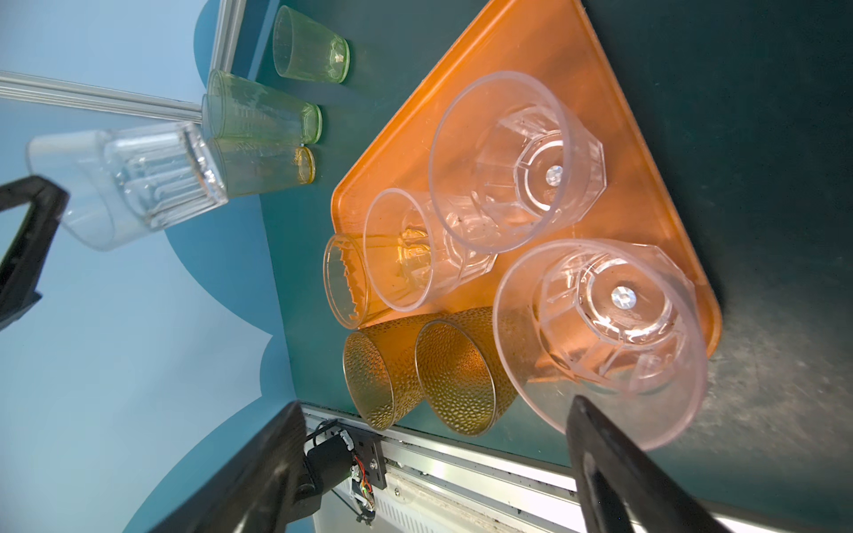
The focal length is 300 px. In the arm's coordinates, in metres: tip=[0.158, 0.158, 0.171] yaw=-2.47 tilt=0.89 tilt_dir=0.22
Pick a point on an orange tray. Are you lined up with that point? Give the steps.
Orange tray: pixel (540, 41)
Going straight down, the gripper lands at: (598, 304)
Offset right in the image ≈ -0.052 m
Offset up in the image ≈ 0.173 m
Image right, in the arm's axes = (cos(yaw), sin(yaw)) = (cos(-2.47), sin(-2.47)) = (-0.783, -0.622)
Image up, in the arm's axes = (-sin(yaw), cos(yaw)) = (0.622, -0.783)
Move = offset right × image right + offset up × image up = -0.052 × (-0.783, -0.622) + 0.173 × (0.622, -0.783) = (0.148, -0.103) m
Goal = tip + move = (0.158, 0.158) + (0.148, -0.103) = (0.306, 0.055) m
Length of the move = √(0.148² + (-0.103)²) = 0.180 m
Lined up (within 0.02 m)? 0.180 ≥ 0.02, so no
